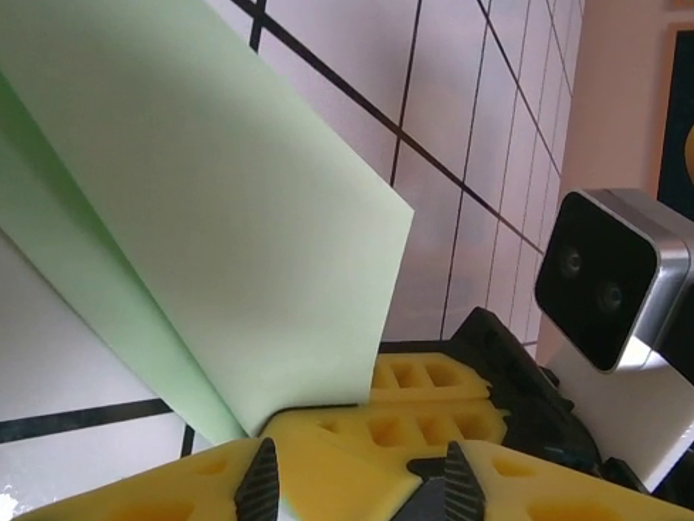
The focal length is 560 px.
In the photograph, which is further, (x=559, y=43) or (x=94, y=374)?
(x=559, y=43)

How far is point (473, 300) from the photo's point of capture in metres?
0.374

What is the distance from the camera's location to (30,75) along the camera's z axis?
9.3cm

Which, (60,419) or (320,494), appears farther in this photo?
(320,494)

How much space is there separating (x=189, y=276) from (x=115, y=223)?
19mm

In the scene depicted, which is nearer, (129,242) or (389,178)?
(129,242)

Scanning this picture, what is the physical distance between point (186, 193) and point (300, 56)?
7.1cm

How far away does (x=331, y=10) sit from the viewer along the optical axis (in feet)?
0.576

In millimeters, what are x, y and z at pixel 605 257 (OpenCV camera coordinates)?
(70, -1, 151)

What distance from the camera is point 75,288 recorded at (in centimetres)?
10.8

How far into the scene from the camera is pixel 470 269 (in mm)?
358

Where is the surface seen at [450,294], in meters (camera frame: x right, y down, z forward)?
(0.060, 0.020, 0.326)

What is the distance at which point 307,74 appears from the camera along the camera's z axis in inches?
6.61

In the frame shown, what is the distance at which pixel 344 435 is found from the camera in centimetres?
13.8

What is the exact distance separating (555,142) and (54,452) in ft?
1.982

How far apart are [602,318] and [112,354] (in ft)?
0.406

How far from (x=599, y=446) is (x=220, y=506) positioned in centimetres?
14.1

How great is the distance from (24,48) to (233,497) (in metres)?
0.078

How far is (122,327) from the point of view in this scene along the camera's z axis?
119mm

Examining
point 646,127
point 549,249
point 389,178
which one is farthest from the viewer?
point 646,127

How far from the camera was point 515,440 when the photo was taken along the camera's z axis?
0.148 metres

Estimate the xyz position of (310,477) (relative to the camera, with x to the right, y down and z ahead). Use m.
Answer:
(-0.009, 0.053, 0.138)

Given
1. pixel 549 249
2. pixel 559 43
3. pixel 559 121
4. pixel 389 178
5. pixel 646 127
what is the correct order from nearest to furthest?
pixel 549 249
pixel 389 178
pixel 559 43
pixel 559 121
pixel 646 127
